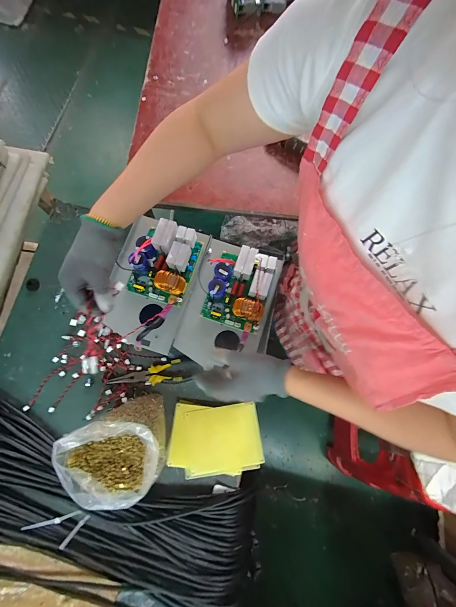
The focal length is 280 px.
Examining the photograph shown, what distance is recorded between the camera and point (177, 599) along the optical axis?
0.520m

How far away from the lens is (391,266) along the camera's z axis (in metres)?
0.229

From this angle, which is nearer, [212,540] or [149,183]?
[149,183]

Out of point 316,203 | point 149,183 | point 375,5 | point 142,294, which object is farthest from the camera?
point 142,294

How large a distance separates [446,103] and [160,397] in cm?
61.7

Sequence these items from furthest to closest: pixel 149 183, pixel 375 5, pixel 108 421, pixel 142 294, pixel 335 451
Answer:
pixel 335 451, pixel 142 294, pixel 108 421, pixel 149 183, pixel 375 5

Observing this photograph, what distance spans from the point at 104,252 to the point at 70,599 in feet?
2.158

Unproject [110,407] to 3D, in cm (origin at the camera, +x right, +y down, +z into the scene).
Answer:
(-25.9, 22.9, 61.1)

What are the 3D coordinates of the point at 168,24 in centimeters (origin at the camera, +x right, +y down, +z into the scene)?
(-16.7, -79.2, 78.6)

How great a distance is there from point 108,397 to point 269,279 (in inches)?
16.97

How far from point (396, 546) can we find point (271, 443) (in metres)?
0.635

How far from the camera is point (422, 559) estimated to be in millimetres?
1121

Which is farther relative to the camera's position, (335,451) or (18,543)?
(335,451)

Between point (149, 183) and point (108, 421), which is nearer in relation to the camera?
point (149, 183)

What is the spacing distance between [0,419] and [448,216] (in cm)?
80.7

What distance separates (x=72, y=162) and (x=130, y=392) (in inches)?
64.85

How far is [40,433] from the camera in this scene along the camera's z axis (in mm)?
588

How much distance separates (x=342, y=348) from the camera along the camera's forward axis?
0.964 feet

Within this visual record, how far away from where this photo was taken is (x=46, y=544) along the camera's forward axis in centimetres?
54.8

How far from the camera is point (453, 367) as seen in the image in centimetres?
20.1

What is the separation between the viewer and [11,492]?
0.564m

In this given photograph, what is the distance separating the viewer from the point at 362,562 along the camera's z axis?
114.1cm

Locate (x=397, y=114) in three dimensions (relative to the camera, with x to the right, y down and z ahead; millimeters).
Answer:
(114, -127, 187)
